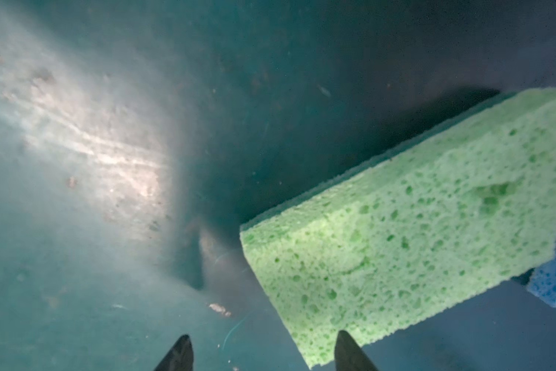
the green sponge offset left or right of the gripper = Right: 6.5 cm.
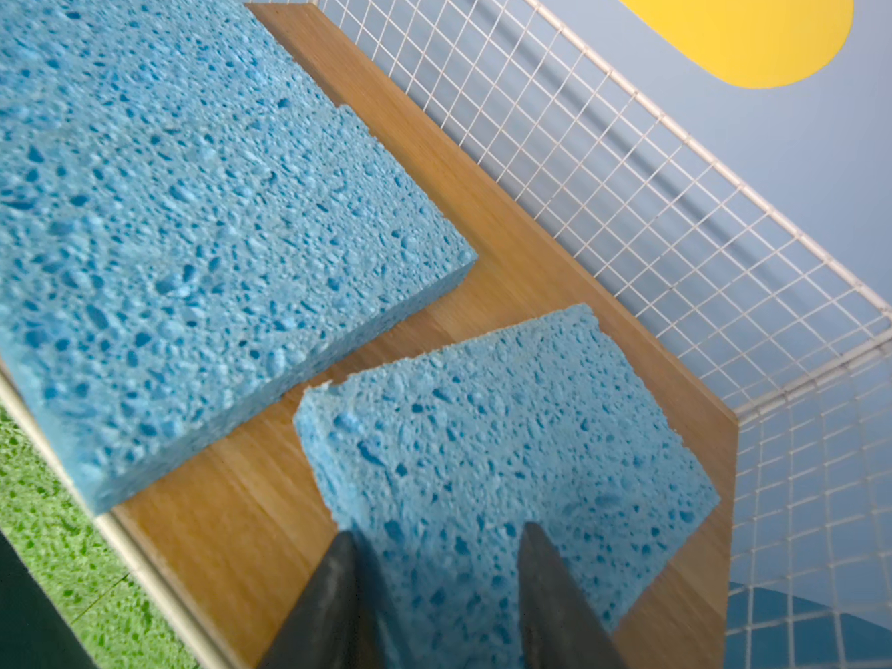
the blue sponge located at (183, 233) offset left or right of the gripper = Left: 5.9 cm.
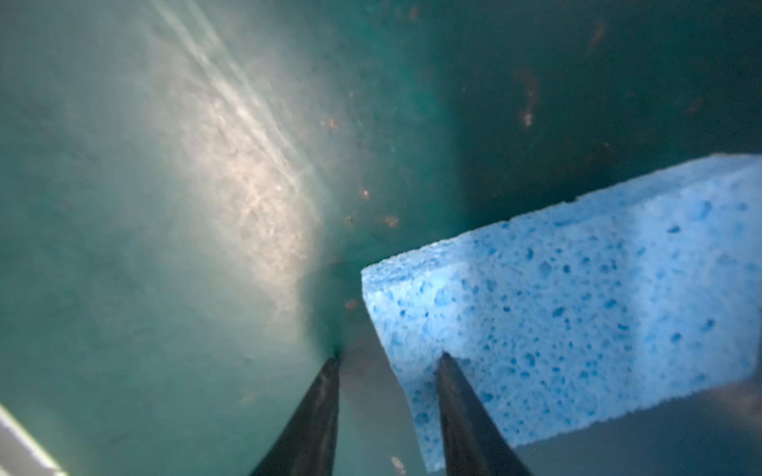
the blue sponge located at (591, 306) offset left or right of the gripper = Right: 6.8 cm.
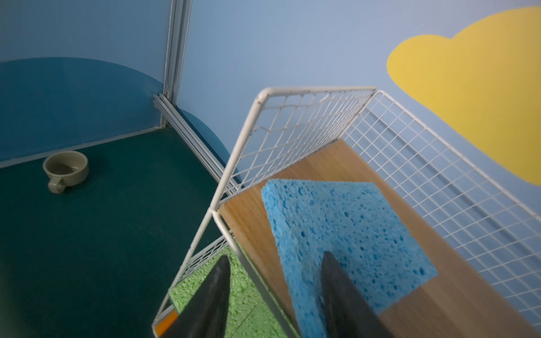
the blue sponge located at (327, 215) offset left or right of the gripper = Right: 3.5 cm.
